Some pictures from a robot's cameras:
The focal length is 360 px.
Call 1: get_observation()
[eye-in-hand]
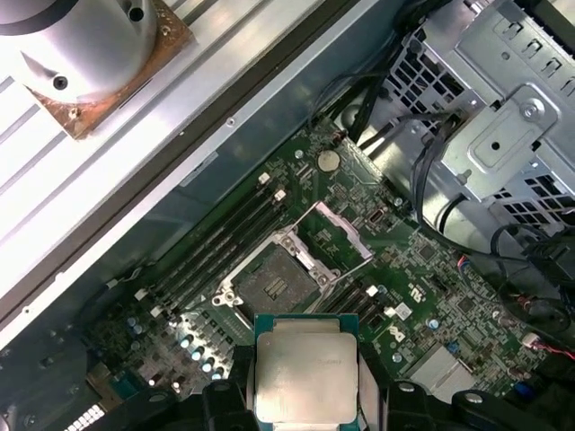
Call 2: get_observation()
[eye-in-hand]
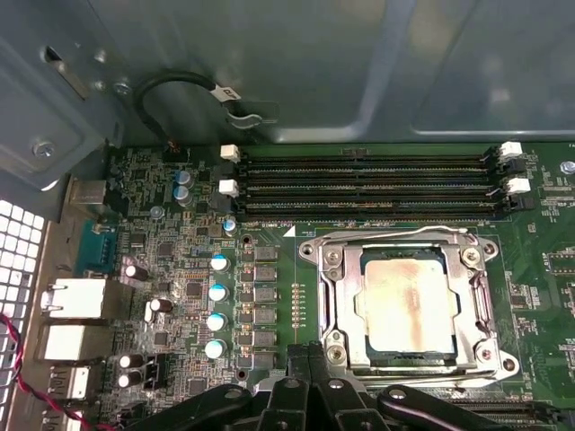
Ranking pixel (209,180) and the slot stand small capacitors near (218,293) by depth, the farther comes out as pixel (209,180).
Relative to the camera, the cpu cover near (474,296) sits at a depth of 0.17 m.
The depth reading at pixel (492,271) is 0.18 m.
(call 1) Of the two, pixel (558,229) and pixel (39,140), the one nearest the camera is pixel (558,229).
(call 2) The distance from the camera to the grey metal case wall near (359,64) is 0.15 m.
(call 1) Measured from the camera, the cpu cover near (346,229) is 0.32 m away.
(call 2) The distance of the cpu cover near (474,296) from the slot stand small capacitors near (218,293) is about 0.12 m.
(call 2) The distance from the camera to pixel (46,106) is 0.12 m.
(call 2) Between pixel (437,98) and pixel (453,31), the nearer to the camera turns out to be pixel (453,31).
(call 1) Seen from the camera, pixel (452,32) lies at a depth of 0.25 m.
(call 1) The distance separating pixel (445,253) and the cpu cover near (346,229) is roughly 0.09 m.
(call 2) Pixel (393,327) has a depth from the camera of 0.17 m.
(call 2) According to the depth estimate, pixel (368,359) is 0.16 m from the camera.
